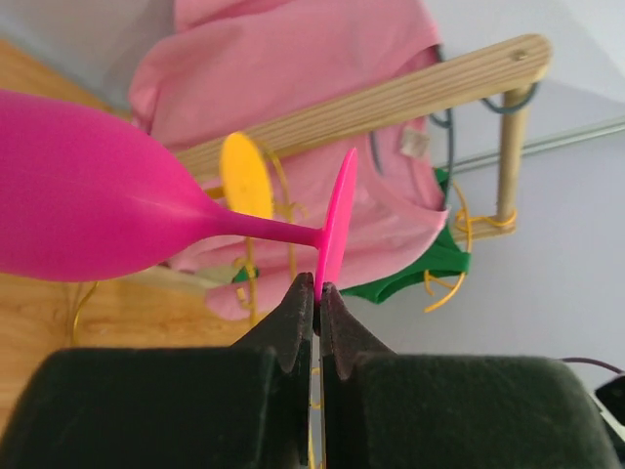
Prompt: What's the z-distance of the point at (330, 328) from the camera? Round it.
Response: Somewhere near 0.09 metres.

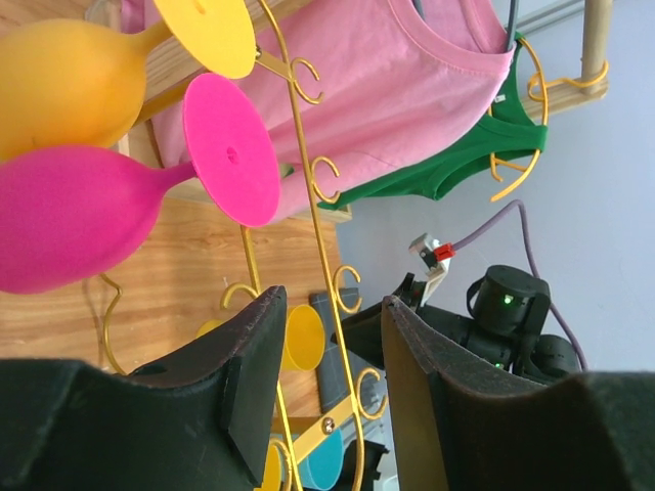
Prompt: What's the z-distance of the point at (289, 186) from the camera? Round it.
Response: Somewhere near 0.49 metres.

